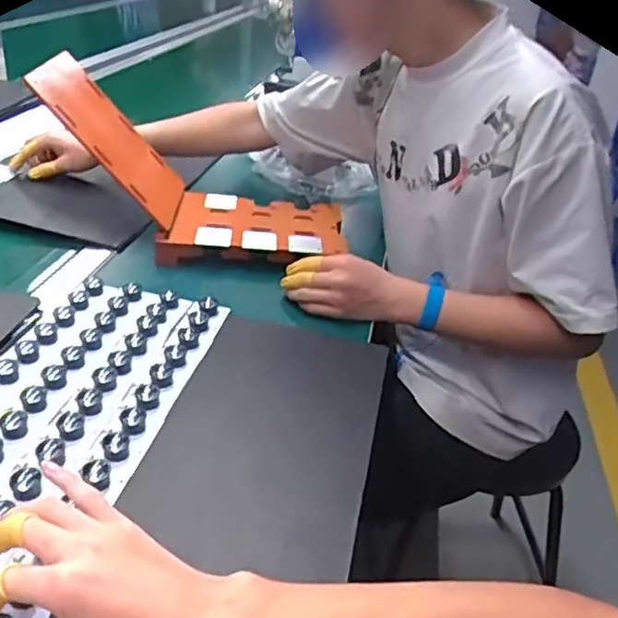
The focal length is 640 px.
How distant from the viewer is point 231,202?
0.93 metres

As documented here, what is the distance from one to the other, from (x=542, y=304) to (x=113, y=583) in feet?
1.78

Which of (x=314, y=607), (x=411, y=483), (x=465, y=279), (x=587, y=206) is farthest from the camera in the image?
(x=411, y=483)

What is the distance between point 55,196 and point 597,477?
132.3 cm

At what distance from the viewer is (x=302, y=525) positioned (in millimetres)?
504

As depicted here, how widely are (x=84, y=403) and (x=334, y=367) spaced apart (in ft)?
0.77

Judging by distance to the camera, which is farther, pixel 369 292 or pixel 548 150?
pixel 369 292

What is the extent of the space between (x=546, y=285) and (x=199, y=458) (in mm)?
406

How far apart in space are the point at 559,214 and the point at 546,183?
3.4 cm

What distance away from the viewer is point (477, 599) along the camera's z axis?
0.40 meters

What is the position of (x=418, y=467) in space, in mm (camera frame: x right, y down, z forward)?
(188, 272, 1106)

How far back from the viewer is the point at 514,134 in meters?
0.65

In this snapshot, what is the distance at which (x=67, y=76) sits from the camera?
768 mm

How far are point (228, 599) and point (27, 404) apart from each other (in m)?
0.28

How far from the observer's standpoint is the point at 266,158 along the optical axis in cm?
111.2

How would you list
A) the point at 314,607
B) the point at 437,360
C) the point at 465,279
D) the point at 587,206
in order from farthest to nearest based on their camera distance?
1. the point at 437,360
2. the point at 465,279
3. the point at 587,206
4. the point at 314,607

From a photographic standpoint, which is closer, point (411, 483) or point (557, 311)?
point (557, 311)

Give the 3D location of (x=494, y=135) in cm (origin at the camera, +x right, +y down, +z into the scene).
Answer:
(19.5, -18.2, 67.4)

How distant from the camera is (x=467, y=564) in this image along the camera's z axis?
1.43 metres

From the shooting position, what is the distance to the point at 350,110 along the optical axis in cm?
92.0

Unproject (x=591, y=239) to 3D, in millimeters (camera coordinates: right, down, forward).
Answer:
(284, -70, 645)

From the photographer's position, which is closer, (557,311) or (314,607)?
(314,607)

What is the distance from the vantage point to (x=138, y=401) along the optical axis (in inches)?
22.64
